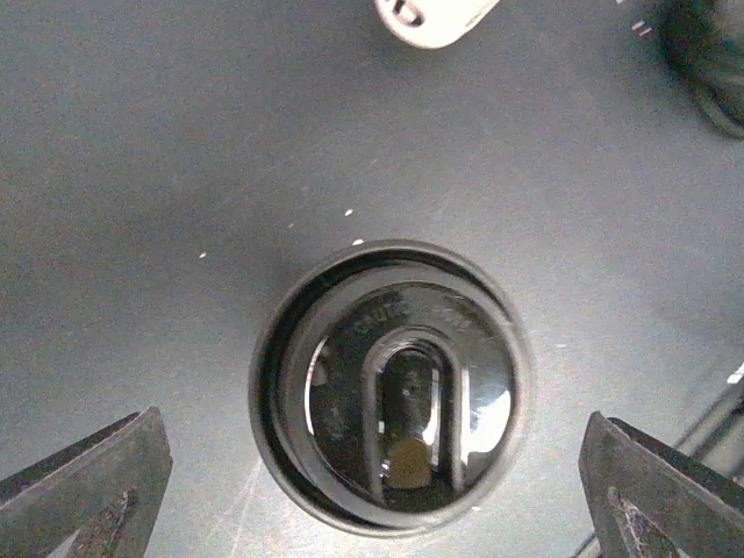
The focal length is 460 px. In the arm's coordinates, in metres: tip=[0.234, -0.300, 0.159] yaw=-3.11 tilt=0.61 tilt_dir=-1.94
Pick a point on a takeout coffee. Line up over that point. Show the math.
Takeout coffee: pixel (390, 384)
Where the gripper would land: (350, 417)
Offset right in the image: about 0.011 m
Offset up in the image: about 0.009 m
Image right, in the arm's axes = (cos(yaw), sin(yaw)) = (cos(-3.11), sin(-3.11)) = (-1.000, -0.032)
Image up, in the arm's axes = (-sin(yaw), cos(yaw)) = (0.032, -1.000)
Move = offset right * image right + offset up * image up = 0.011 * (-1.000, -0.032) + 0.009 * (0.032, -1.000) = (-0.011, -0.009) m
Target = tip + move = (0.234, -0.300) + (-0.011, -0.009) = (0.223, -0.309) m
Distance to move = sqrt((-0.011)^2 + (-0.009)^2) = 0.014 m
Already lined up (within 0.02 m)? 0.014 < 0.02, so yes
